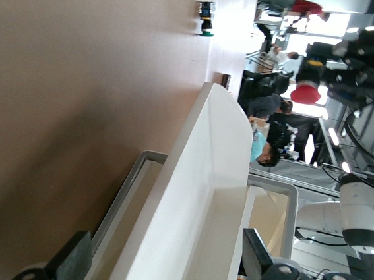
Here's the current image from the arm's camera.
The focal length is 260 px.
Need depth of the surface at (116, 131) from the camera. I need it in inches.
Approx. 15.5 inches.
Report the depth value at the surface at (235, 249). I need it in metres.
Approx. 0.370 metres.
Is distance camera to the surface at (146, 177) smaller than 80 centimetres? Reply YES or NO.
YES.
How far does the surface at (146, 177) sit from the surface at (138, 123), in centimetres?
Approx. 10.2 centimetres.
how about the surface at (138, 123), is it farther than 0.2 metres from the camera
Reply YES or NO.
YES.
